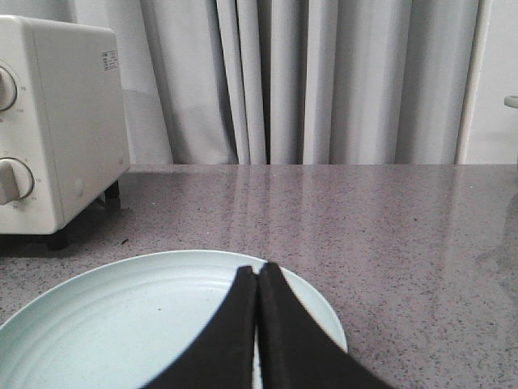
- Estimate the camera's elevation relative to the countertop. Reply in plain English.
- It's 17.4 centimetres up.
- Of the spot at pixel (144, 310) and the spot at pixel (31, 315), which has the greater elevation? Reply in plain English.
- The spot at pixel (31, 315) is higher.
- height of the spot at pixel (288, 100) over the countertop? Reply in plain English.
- Its height is 10.4 centimetres.
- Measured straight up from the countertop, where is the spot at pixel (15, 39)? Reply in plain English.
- Its height is 18.5 centimetres.
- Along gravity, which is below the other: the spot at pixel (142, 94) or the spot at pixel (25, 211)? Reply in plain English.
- The spot at pixel (25, 211) is lower.
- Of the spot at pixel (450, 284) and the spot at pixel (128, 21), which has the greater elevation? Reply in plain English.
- It's the spot at pixel (128, 21).
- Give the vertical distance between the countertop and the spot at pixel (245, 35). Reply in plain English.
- It's 20.2 centimetres up.
